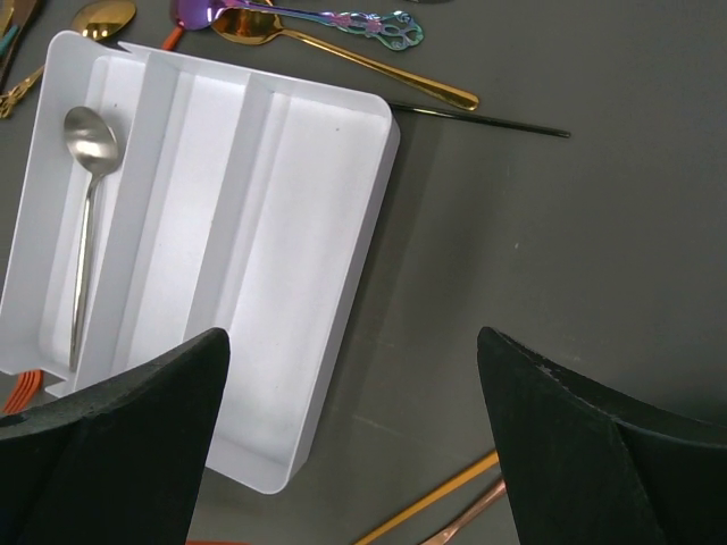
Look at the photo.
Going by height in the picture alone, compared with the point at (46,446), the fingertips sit higher.
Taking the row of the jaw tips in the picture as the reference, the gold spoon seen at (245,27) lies above it.
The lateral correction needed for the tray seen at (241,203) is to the left.
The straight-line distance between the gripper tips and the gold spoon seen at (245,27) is 11 inches.
